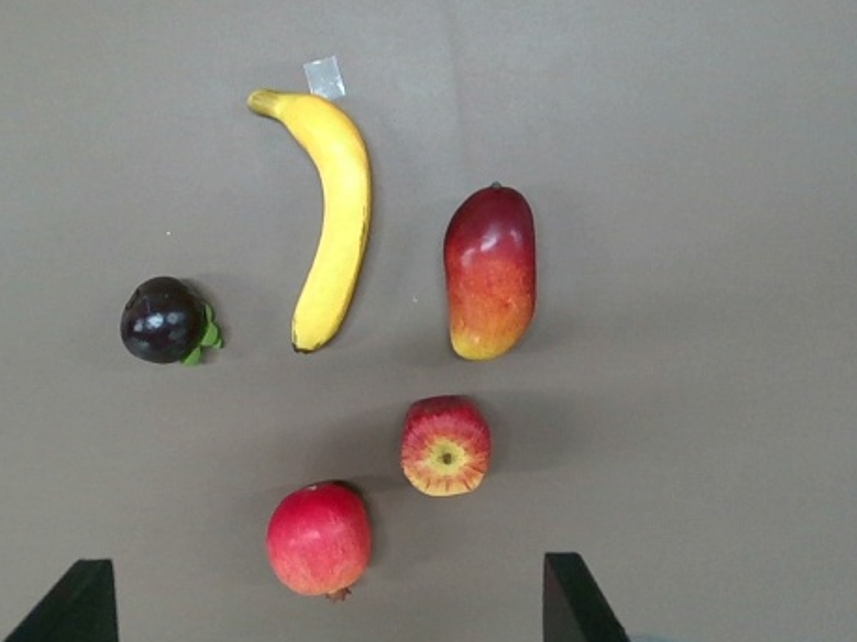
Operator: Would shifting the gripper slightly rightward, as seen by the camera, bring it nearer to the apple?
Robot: yes
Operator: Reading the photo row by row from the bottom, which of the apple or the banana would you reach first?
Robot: the apple
